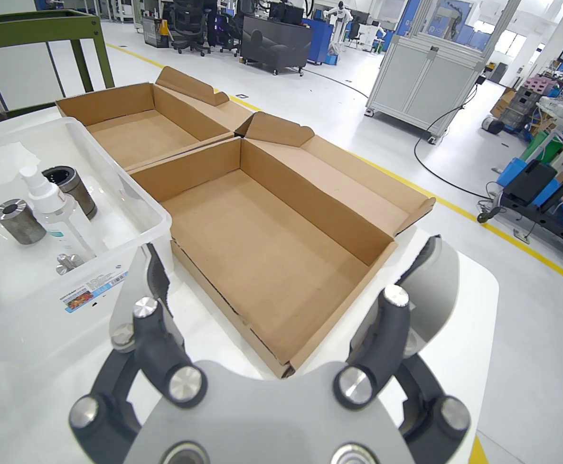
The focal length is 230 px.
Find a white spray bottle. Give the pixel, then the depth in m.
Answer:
(51, 208), 0.214 m

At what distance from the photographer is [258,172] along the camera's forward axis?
0.446 meters

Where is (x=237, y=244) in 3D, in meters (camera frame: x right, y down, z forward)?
(-0.069, 0.019, 0.350)

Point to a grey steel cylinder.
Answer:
(19, 220)

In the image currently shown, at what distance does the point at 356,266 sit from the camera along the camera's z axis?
1.176ft

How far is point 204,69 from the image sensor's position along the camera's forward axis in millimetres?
3075

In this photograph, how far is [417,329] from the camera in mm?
83

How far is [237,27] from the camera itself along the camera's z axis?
12.015ft

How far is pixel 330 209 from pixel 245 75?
3.635 meters

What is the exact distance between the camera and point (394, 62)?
2.420 metres

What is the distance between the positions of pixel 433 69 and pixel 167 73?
2.861m

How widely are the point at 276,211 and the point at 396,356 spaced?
13.99 inches

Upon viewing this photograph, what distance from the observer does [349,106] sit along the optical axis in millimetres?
2999

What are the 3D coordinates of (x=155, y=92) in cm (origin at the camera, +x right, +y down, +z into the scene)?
(-32.0, -35.3, 55.7)

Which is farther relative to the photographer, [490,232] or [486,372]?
[490,232]

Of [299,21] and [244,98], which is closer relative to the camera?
[244,98]

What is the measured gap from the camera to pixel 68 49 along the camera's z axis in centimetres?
290.4

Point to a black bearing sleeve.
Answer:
(72,190)

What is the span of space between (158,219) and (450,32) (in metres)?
3.347
